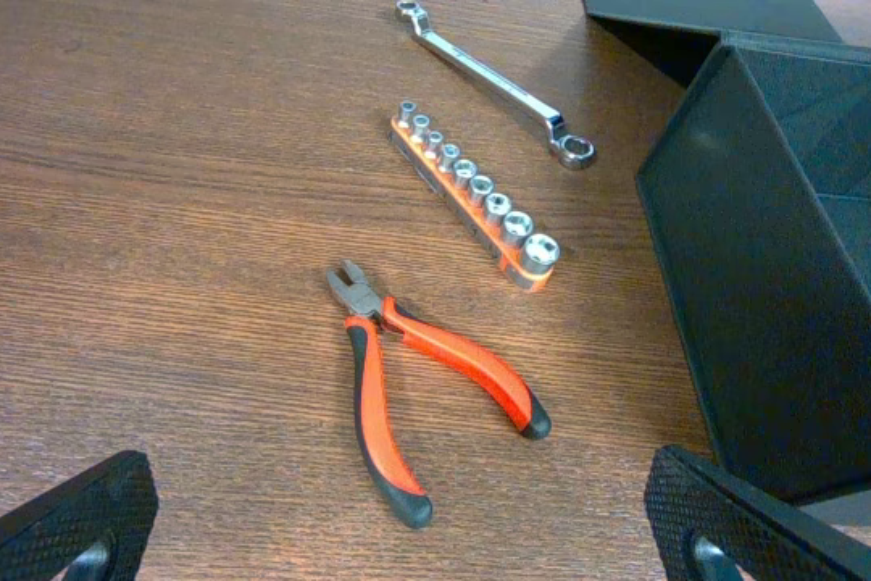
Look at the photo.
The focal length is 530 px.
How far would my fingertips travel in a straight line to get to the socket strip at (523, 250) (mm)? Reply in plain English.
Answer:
From the fingertips, the distance to the socket strip at (523, 250) comes to 154 mm.
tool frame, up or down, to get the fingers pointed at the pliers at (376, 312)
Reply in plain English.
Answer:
For pointing at the pliers at (376, 312), the required vertical shift in the gripper's own frame is down.
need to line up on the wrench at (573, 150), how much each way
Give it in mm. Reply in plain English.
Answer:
In the plane at right angles to the fingers, the tool must move to align with the wrench at (573, 150) by 94 mm to the right and 15 mm up.
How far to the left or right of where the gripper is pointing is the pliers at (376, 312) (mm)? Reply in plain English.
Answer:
Laterally, the pliers at (376, 312) lie away from the gripper tips by 11 mm to the left.
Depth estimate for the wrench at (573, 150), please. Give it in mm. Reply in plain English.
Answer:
The distance from the camera to the wrench at (573, 150) comes out to 290 mm.
